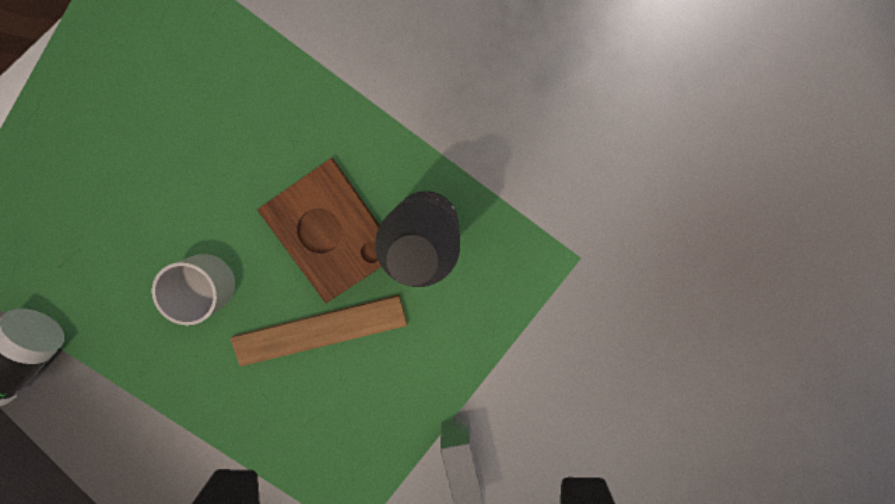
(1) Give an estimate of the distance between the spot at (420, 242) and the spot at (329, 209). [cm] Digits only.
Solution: 17.4
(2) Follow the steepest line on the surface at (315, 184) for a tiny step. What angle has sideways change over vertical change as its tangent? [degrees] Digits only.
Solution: 90
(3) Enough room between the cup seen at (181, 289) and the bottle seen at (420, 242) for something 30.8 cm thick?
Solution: no
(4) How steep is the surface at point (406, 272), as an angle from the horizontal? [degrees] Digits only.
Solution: 0
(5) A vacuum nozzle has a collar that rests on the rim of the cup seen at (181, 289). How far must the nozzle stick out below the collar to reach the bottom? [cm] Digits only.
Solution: 3.8
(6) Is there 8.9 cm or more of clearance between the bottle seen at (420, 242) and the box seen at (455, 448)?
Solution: yes
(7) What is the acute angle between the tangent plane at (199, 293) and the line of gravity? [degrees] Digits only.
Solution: 90
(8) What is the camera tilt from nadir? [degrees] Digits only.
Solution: 11
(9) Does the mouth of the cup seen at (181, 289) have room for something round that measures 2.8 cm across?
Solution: yes
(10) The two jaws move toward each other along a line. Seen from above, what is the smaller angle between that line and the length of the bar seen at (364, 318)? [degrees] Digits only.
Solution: 15
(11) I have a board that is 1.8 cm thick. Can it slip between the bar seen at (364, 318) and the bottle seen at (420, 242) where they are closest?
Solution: yes
